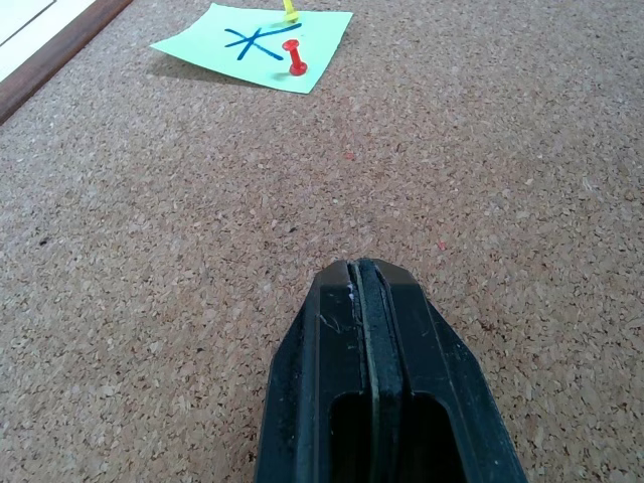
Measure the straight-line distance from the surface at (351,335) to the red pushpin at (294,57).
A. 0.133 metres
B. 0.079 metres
A. 0.133 metres
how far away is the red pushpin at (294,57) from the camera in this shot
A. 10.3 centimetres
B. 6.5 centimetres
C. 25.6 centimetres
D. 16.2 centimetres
D. 16.2 centimetres
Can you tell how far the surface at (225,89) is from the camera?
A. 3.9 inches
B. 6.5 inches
B. 6.5 inches
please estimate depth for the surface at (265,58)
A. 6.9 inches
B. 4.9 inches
A. 6.9 inches
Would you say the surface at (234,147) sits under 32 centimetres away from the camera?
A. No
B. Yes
B. Yes
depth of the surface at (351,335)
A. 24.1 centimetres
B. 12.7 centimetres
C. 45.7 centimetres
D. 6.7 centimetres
D. 6.7 centimetres
